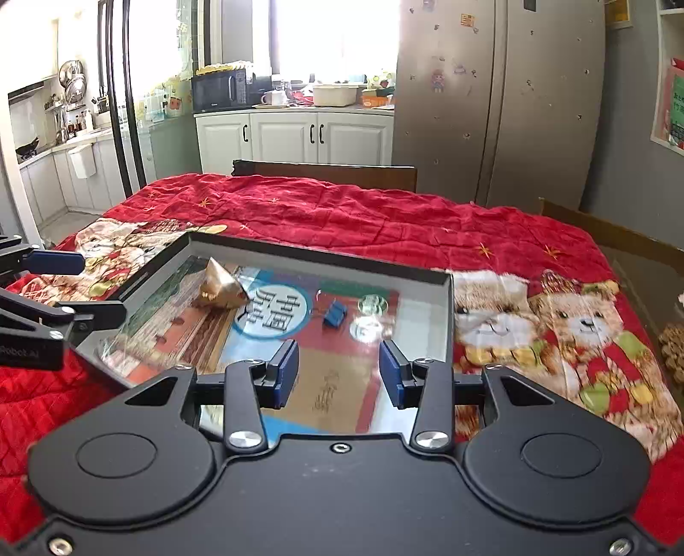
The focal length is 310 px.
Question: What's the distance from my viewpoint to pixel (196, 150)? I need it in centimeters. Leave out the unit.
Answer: 204

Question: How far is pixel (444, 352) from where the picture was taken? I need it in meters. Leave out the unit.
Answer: 0.24

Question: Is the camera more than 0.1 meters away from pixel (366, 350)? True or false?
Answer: true

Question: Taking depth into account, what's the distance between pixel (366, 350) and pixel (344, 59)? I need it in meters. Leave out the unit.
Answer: 2.12

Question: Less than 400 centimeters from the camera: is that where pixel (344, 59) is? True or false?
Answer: true

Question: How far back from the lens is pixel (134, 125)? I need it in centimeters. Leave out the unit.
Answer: 144

